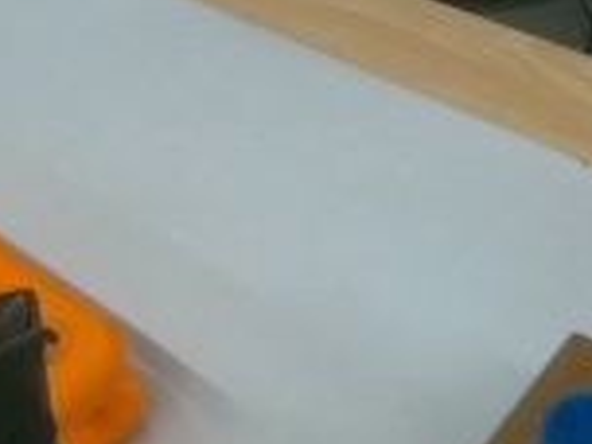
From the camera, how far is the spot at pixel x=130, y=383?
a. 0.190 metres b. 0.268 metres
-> b
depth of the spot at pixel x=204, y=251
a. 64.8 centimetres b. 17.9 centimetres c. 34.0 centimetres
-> c
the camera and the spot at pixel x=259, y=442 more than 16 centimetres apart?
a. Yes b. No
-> a
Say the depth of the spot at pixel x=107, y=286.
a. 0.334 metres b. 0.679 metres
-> a
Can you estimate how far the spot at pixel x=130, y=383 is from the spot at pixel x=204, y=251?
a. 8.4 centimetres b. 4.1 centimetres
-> a
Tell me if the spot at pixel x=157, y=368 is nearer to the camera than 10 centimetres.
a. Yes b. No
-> b
